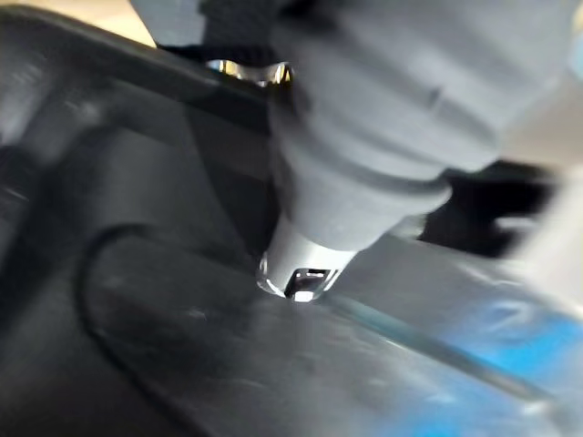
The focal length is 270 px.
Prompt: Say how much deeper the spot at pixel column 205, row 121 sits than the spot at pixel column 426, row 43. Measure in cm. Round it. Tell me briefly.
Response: Roughly 7 cm farther from the camera.

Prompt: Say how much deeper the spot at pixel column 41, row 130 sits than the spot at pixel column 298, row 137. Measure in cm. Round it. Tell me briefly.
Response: Roughly 8 cm farther from the camera.

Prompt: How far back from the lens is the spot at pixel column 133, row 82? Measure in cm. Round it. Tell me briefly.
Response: About 17 cm from the camera.

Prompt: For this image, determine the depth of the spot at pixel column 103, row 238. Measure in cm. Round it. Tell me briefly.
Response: Approximately 19 cm.

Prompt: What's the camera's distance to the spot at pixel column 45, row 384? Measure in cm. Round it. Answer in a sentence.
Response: The spot at pixel column 45, row 384 sits about 15 cm away.

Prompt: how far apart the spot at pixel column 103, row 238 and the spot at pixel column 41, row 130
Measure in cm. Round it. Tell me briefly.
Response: 8 cm

